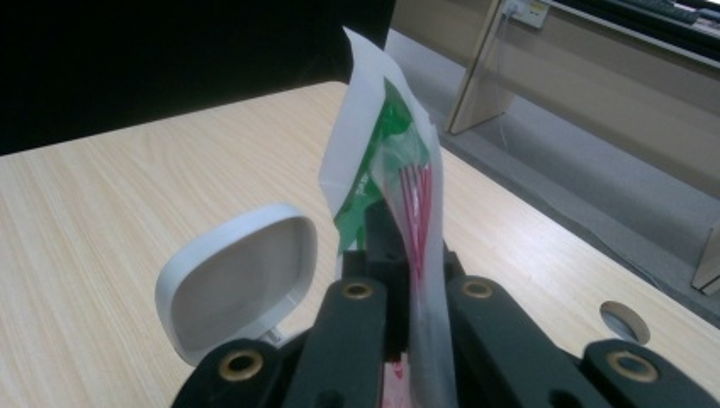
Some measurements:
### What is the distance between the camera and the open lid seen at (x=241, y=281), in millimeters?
163 mm or so.

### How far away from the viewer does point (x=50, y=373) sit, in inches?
10.0 in, roughly.

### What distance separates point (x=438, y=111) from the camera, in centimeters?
Close to 211.1 cm.

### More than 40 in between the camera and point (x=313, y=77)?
Yes.

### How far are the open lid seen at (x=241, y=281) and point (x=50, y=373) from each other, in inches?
They're about 8.0 in apart.

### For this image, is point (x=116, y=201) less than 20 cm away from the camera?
No.

